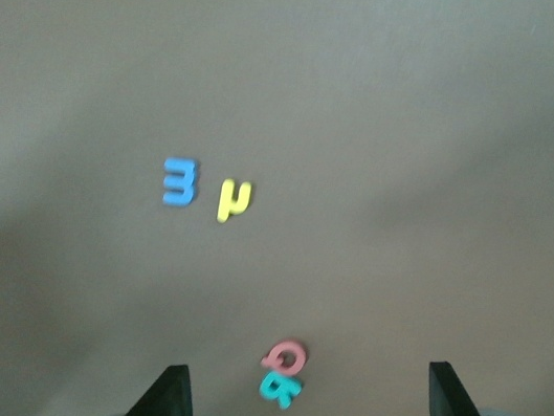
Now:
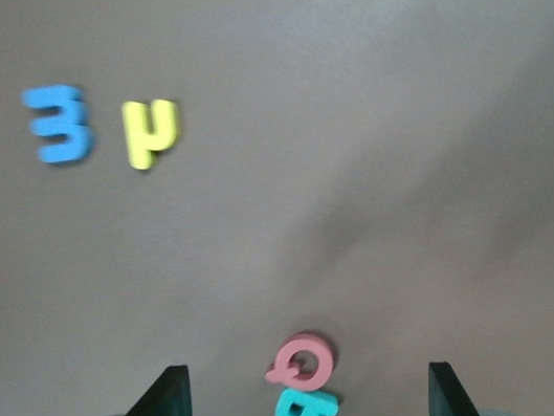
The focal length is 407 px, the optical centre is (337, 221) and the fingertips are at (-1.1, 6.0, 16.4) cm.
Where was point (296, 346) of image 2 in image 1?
[283, 346]
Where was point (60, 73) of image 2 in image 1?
[189, 150]
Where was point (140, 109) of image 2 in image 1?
[233, 187]
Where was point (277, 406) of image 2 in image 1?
[263, 381]
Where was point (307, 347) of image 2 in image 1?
[290, 347]
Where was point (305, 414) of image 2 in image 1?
[279, 390]
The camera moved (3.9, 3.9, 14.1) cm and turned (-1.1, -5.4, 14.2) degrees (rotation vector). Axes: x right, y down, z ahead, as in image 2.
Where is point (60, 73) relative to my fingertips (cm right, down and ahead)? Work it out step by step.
Same point in image 1: (189, 150)
Lens distortion: small
With the camera's turn undone = (189, 150) rotated by (1.1, 5.4, -14.2) degrees = (217, 177)
Parallax in x = 217 - 60 = 157 px
Pixels from centre = 217 - 337 = -120 px
Depth = (focal length * move right - pixels from centre * move ahead) / parallax = (407 * 3.9 - (-120) * 14.1) / 157 = (1587.3 - (-1692)) / 157 = 3279.3 / 157 = 20.9 cm
Right of the camera ≈ -14.4 cm
Down from the camera ≈ -7.7 cm
Offset = (right, down, depth) - fingertips = (-14.4, -7.7, 20.9) - (-1.1, 6.0, 16.4) = (-13.3, -13.7, 4.5) cm
Would the fingertips close on that exact spot? no
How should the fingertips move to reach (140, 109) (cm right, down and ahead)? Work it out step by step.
Same point in image 1: (233, 187)
Lens distortion: small
With the camera's turn undone = (233, 187) rotated by (1.1, 5.4, -14.2) degrees = (267, 201)
Parallax in x = 267 - 140 = 127 px
Pixels from centre = 267 - 337 = -70 px
Depth = (focal length * move right - pixels from centre * move ahead) / parallax = (407 * 3.9 - (-70) * 14.1) / 127 = (1587.3 - (-987)) / 127 = 2574.3 / 127 = 20.3 cm
Right of the camera = (x - centre x) * depth / focal length = (140 - 337) * 20.3 / 407 = -9.8 cm
Down from the camera = (y - centre y) * depth / focal length = (109 - 221) * 20.3 / 407 = -5.6 cm
Offset = (right, down, depth) - fingertips = (-9.8, -5.6, 20.3) - (-1.1, 6.0, 16.4) = (-8.7, -11.6, 3.9) cm
Would the fingertips close on that exact spot? no
